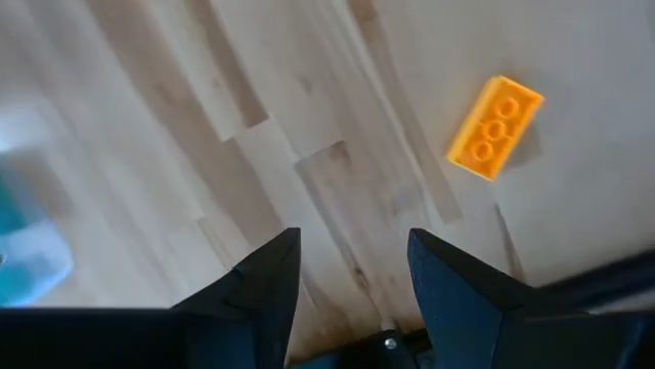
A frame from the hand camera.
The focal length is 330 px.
Query: What is the depth value of the surface at <455, 152>?
Result: approximately 23.5 cm
Query: Camera distance of the surface at <549, 118>?
Result: approximately 24.1 cm
Query: What is the distance between the camera and the surface at <229, 215>?
Result: approximately 28.2 cm
